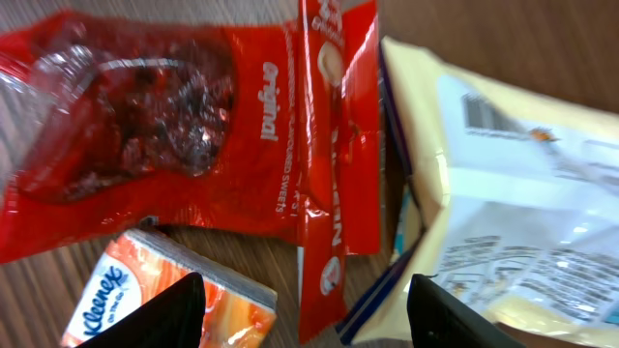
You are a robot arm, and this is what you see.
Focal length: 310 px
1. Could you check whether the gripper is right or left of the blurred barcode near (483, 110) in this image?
left
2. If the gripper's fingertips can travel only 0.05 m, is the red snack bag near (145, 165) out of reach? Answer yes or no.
yes
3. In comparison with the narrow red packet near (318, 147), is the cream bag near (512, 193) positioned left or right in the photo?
right
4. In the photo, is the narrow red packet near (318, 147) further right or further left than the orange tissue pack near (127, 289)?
right
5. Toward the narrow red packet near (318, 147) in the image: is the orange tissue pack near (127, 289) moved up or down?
up
